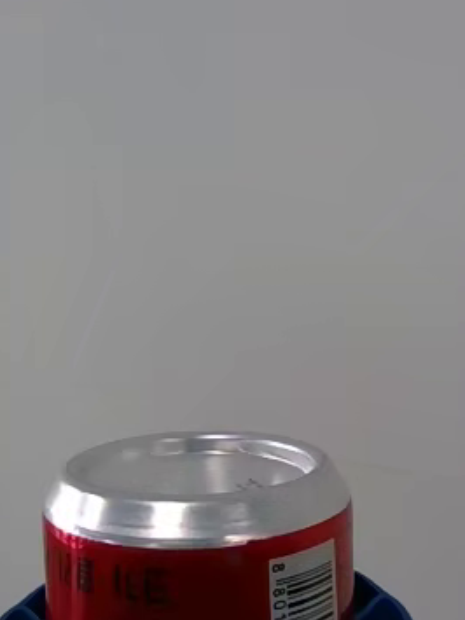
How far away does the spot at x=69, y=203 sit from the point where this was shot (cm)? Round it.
30 centimetres.
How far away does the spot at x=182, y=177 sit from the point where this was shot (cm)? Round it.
28 centimetres.
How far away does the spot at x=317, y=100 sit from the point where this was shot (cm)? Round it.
25 centimetres.
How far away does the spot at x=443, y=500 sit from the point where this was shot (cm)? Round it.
25 centimetres.
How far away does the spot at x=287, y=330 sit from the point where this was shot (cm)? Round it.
27 centimetres.
